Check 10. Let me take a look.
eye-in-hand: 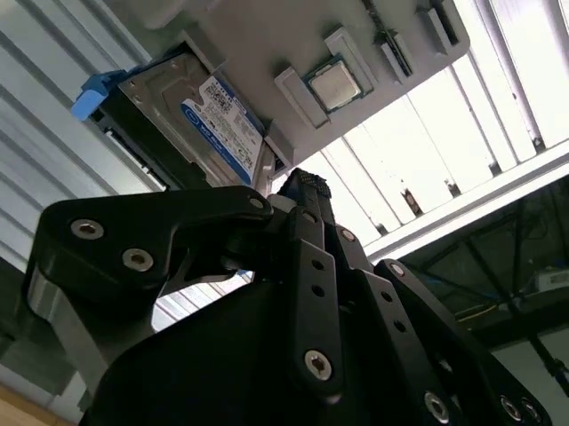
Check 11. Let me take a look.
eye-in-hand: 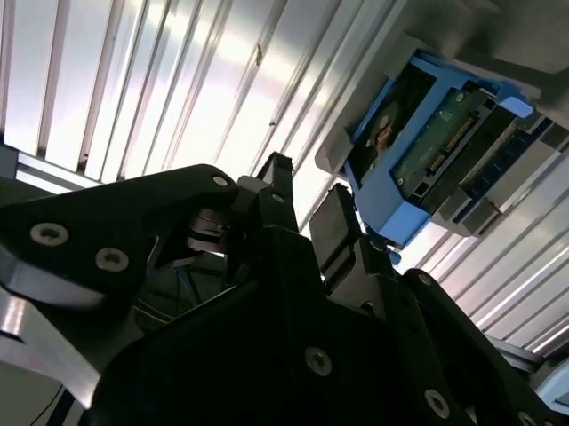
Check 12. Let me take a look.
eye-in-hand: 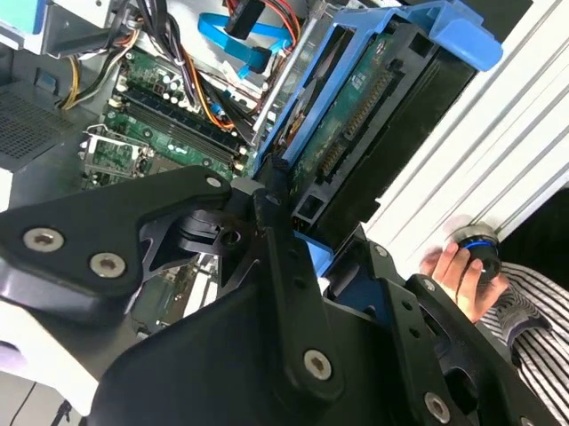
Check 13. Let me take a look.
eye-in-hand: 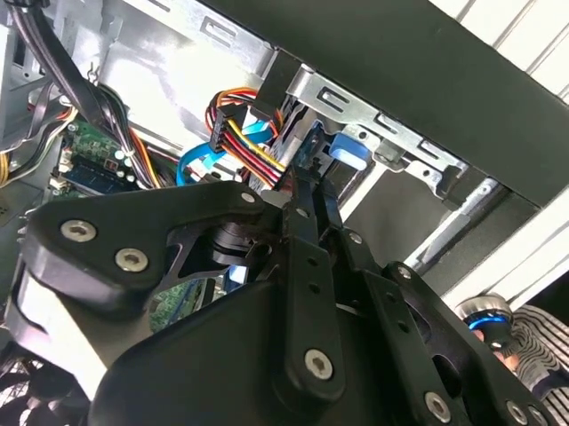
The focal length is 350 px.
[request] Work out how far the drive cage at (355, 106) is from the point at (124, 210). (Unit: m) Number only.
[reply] 0.09
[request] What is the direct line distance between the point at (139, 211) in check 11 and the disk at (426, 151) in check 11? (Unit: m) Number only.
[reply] 0.17
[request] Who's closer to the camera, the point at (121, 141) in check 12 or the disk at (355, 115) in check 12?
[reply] disk at (355, 115) in check 12
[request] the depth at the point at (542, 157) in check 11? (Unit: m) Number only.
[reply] 0.35
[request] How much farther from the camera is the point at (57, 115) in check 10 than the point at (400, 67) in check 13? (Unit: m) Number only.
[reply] 0.20
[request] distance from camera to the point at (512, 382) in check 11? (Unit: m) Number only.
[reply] 0.09
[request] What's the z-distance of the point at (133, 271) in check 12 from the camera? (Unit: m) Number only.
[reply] 0.07
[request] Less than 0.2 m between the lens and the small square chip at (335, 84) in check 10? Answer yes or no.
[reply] no
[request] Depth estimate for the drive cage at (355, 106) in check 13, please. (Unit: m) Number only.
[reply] 0.13
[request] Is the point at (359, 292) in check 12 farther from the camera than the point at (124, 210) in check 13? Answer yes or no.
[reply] yes
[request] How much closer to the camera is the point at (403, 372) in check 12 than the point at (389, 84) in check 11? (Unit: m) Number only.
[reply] 0.22
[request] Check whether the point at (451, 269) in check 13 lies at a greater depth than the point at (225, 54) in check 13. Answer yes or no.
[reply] yes
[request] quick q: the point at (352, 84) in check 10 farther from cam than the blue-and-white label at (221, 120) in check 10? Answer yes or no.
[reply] yes
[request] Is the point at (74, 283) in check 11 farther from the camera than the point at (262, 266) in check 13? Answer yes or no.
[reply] no
